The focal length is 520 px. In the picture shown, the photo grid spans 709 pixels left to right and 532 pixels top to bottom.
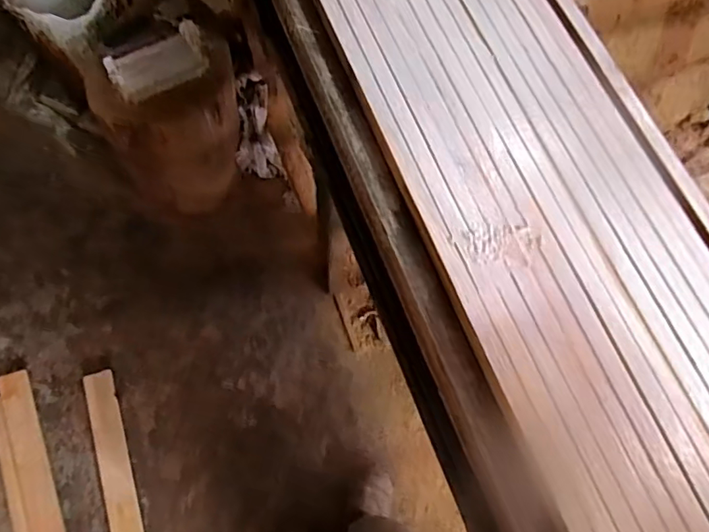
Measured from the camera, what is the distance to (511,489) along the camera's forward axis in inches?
18.29

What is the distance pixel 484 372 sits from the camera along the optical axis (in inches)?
18.99

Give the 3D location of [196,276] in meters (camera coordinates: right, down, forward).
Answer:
(-0.427, 0.029, 1.389)

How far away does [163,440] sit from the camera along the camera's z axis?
4.092 feet

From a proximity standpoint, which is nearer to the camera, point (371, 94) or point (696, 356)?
point (696, 356)

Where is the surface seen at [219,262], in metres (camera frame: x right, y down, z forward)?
(-0.365, -0.008, 1.398)

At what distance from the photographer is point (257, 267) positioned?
1.404 metres

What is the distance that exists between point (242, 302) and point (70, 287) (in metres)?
0.448

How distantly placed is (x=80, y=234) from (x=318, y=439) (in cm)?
83.0

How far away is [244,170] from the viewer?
56.21 inches

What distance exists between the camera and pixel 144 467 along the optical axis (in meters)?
1.220

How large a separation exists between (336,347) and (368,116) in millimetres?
851

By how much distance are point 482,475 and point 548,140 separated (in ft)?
1.118

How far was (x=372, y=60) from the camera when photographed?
572 mm

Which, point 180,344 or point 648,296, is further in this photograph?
point 180,344

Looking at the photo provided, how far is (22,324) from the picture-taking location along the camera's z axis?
1.283 meters

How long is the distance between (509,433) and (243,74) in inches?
40.31

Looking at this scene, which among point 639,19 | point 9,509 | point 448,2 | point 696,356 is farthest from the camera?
point 9,509

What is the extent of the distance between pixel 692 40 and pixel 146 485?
1533 millimetres

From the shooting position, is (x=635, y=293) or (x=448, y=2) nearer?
(x=635, y=293)

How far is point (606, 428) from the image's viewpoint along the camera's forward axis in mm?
461

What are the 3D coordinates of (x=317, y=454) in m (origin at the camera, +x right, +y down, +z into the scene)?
(-0.091, 0.447, 1.248)

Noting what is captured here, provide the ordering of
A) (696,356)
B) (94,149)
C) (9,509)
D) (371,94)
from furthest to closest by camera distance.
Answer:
(94,149) → (9,509) → (371,94) → (696,356)
